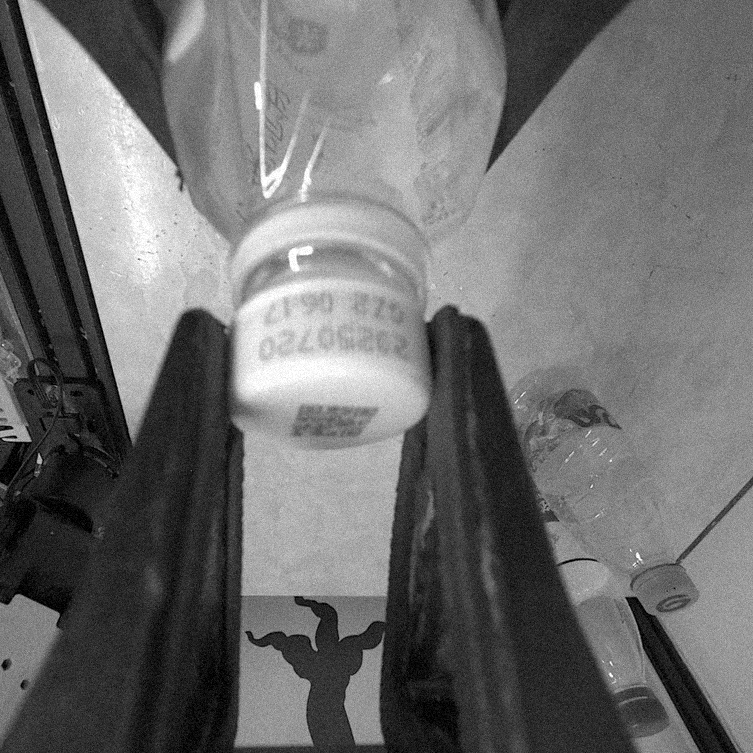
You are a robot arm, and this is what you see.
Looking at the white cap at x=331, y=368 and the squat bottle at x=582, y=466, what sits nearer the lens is the white cap.
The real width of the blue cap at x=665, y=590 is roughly 1.2 inches.
